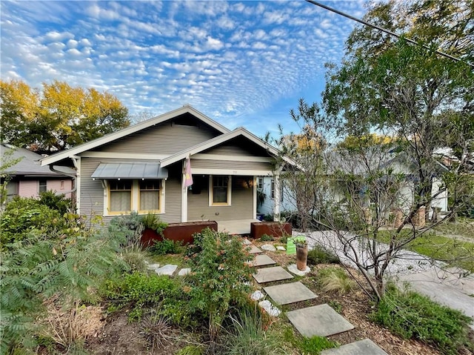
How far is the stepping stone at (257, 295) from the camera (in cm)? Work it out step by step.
Edges: (250, 296), (265, 296)
True size: about 28.2 cm
Apparent size = 265 - 250 = 15 px
Focal length: about 200 px
Depth = focal length * true size / apparent size = 200 * 28.2 / 15 = 376.0 cm
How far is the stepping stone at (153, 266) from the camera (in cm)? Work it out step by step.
Edges: (145, 265), (160, 266)
True size: about 37.7 cm
Apparent size = sqrt((160 - 145)^2 + (266 - 265)^2) = 15 px
Depth = focal length * true size / apparent size = 200 * 37.7 / 15 = 502.7 cm
